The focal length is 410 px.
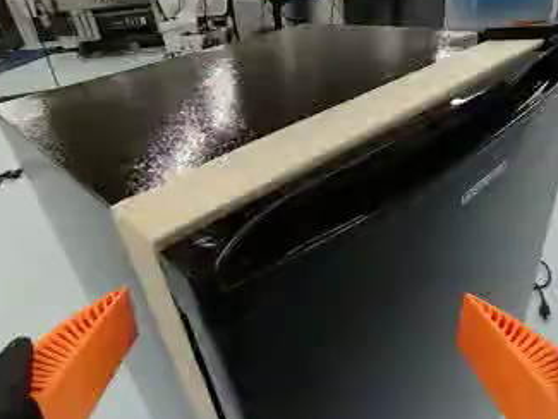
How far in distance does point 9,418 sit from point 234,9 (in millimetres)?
3623

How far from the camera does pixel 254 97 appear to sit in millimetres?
353

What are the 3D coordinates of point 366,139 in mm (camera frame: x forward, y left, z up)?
(251, -55, 42)

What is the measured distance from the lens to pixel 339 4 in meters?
3.305

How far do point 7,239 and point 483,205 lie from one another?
196.6 centimetres

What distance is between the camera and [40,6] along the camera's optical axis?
6780 millimetres

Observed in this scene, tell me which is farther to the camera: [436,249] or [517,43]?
[517,43]

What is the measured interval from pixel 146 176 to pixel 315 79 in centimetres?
19.8

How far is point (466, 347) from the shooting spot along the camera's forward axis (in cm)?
17.5

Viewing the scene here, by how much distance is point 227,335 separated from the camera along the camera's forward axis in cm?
18.5

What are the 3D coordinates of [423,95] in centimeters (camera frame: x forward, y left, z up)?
(30.3, -11.0, 8.6)

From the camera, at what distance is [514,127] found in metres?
0.315

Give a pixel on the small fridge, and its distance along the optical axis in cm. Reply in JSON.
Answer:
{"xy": [373, 366], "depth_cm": 28.5}

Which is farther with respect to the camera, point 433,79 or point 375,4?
point 375,4

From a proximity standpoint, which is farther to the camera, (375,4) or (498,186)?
(375,4)

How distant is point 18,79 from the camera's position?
15.860 ft

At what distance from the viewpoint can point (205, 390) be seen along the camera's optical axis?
0.245m

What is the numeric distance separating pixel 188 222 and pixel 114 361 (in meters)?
0.066
